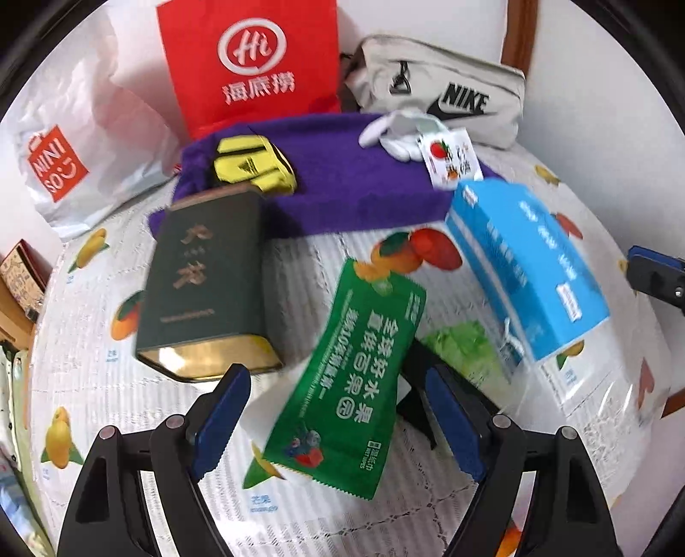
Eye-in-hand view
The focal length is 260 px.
measured depth of the green wet-wipe packet at column 349, row 386 (centimeters):
12
measured depth of point column 364, row 492 (centimeters):
10
measured depth of the dark green tin at column 201, row 283 (centimeters):
12
measured depth of point column 372, row 151 (centimeters):
30
measured depth of point column 207, row 292 (centimeters):
12
measured depth of point column 206, row 111 (centimeters):
26
point column 496, row 104 depth value (centimeters):
29
